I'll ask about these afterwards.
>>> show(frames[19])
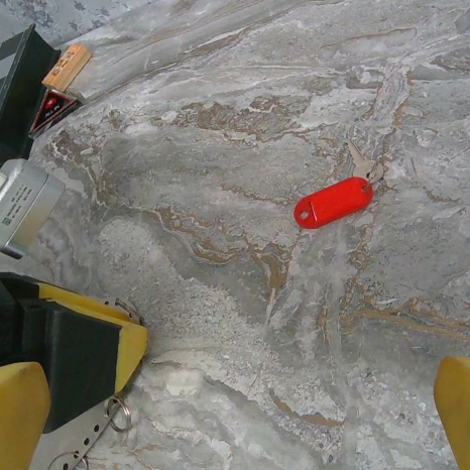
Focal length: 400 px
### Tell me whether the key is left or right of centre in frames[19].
right

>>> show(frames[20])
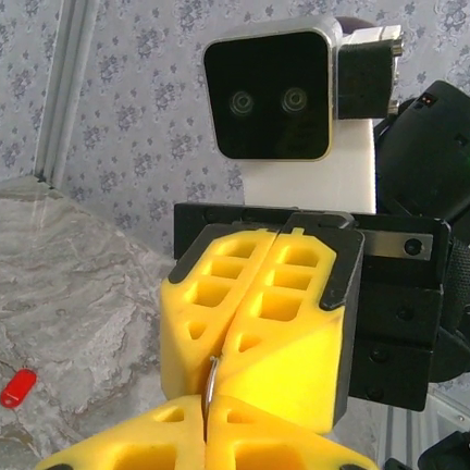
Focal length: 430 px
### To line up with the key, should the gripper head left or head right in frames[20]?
left

